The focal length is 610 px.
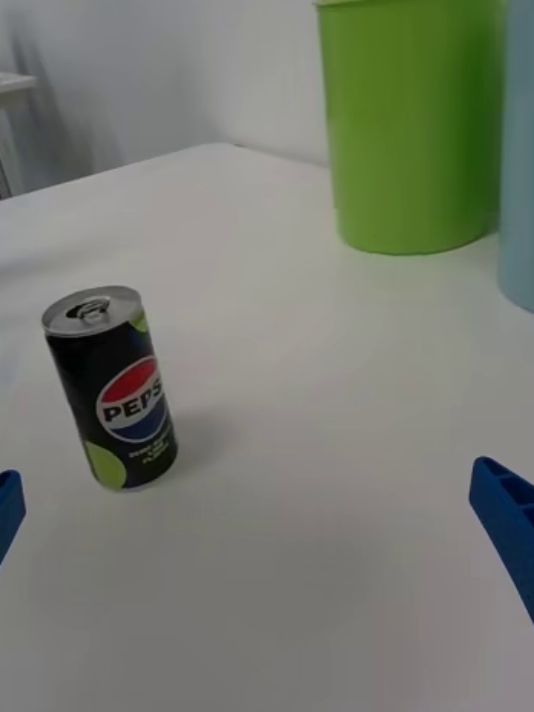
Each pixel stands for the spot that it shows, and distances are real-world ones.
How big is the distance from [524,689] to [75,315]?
0.250 metres

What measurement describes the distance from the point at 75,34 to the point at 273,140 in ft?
2.854

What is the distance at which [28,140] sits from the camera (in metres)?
2.363

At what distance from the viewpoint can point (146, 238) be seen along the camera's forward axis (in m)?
0.686

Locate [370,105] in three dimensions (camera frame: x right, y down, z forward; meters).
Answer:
(0.088, -0.214, 0.502)

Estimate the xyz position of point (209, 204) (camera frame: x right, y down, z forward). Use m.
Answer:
(-0.074, -0.195, 0.766)

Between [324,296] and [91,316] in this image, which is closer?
[91,316]

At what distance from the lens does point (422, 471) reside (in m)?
0.329

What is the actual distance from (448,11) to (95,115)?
52.42 inches

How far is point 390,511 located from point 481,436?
0.077 metres

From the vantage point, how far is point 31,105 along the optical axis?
2.118m

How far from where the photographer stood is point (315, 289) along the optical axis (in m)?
0.527

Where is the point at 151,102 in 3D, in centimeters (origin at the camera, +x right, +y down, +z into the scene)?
(-24.8, -54.5, 124.9)

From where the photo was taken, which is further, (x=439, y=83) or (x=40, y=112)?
(x=40, y=112)

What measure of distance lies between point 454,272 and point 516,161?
12.4 cm

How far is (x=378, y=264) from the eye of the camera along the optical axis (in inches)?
21.88

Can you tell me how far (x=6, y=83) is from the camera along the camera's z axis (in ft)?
4.702

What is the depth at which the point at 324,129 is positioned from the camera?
2.717 ft

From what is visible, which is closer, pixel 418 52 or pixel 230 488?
pixel 230 488

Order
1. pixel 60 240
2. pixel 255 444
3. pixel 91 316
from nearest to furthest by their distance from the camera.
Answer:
pixel 91 316, pixel 255 444, pixel 60 240

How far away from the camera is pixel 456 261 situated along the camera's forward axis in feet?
1.770

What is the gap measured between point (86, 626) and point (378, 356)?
25.1 centimetres

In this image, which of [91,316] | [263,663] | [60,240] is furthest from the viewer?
[60,240]
